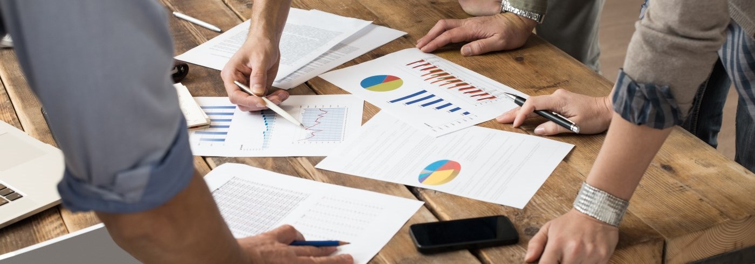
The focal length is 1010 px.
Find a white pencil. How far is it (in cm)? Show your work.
Position in the image: (270, 105)
Endpoints: (233, 81), (306, 128)
Size in the image = sqrt((306 - 233)^2 + (128 - 81)^2) = 87 px
Actual size: about 10.8 cm
Depth = focal length * actual size / size in the image = 1010 * 10.8 / 87 = 125.4 cm
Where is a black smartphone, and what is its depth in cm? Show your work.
Position in the image: (464, 234)
Endpoints: (411, 237), (515, 230)
Size in the image = sqrt((515 - 411)^2 + (237 - 230)^2) = 104 px
Actual size: about 10.7 cm
Depth = focal length * actual size / size in the image = 1010 * 10.7 / 104 = 103.9 cm
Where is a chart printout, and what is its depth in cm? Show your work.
Position in the image: (451, 160)
Endpoints: (319, 163), (555, 167)
Size in the image = sqrt((555 - 319)^2 + (167 - 163)^2) = 236 px
Actual size: about 27.0 cm
Depth = focal length * actual size / size in the image = 1010 * 27.0 / 236 = 115.6 cm
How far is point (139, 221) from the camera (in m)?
0.786
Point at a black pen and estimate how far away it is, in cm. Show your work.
Position in the image: (547, 115)
Endpoints: (503, 92), (578, 130)
Size in the image = sqrt((578 - 503)^2 + (130 - 92)^2) = 84 px
Actual size: about 10.0 cm
Depth = focal length * actual size / size in the image = 1010 * 10.0 / 84 = 120.2 cm
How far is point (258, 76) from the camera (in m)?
1.304
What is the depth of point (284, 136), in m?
1.225
